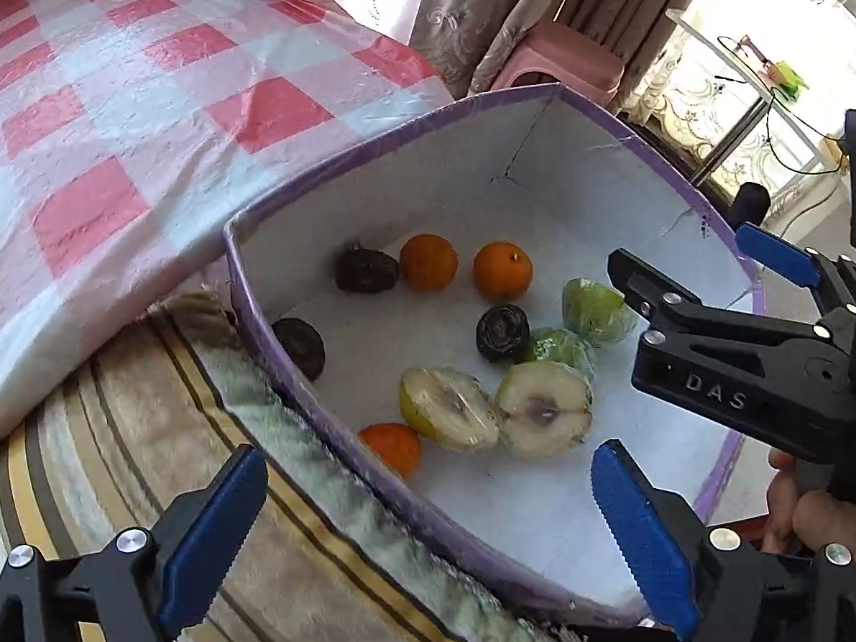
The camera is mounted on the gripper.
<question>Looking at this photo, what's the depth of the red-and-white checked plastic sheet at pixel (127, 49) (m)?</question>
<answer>That's 0.213 metres.</answer>
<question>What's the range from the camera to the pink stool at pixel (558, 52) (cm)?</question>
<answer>Somewhere near 92.9 centimetres.</answer>
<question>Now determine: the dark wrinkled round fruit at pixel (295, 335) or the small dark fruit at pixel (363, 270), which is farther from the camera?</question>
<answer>The small dark fruit, it's more distant.</answer>
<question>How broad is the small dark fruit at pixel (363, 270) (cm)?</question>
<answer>Around 3.0 centimetres, I'd say.</answer>
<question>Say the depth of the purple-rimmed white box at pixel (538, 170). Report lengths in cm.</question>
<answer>38.4 centimetres.</answer>
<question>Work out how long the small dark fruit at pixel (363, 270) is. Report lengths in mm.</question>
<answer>My estimate is 43 millimetres.</answer>
